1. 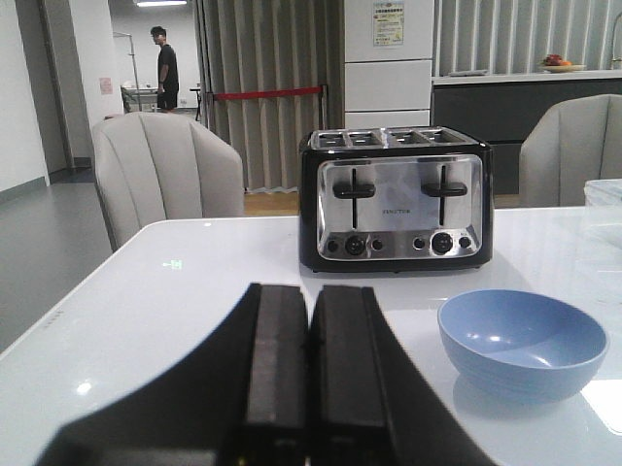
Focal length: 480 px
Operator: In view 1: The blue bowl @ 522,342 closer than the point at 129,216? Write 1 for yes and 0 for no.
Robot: 1
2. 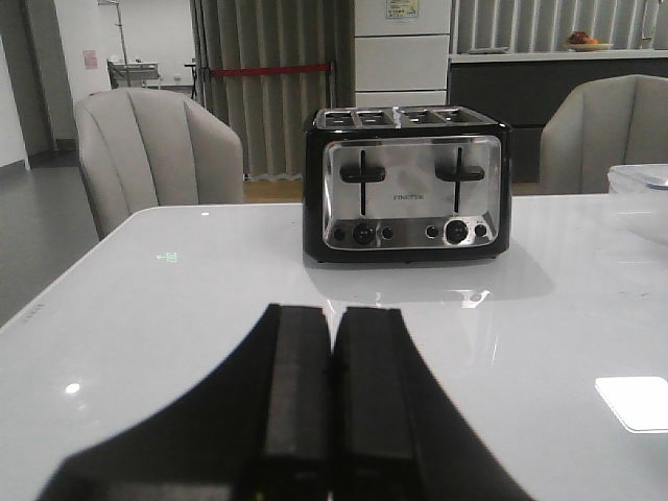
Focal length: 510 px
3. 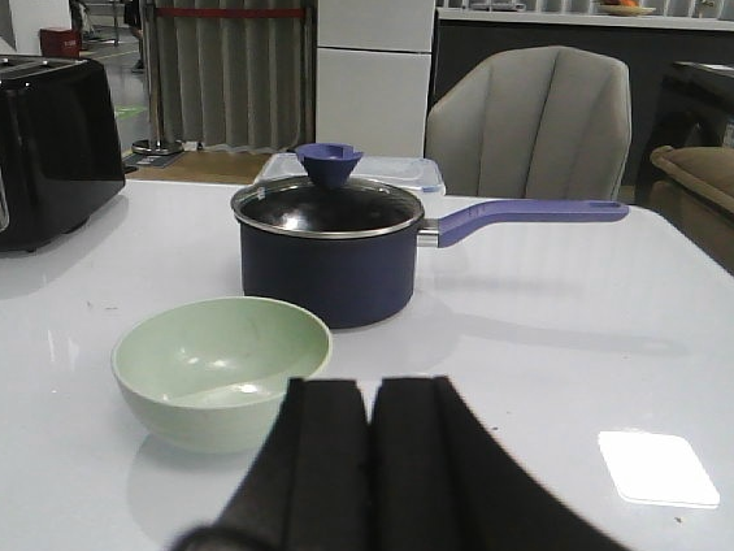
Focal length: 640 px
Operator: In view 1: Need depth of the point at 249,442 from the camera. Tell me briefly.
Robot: Roughly 7.0 cm from the viewpoint.
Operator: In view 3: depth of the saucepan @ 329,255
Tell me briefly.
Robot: Somewhere near 51.0 cm.
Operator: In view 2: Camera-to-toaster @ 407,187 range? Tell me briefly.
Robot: About 62.1 cm from the camera.
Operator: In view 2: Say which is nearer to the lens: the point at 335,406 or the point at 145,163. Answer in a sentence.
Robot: The point at 335,406 sits closer.
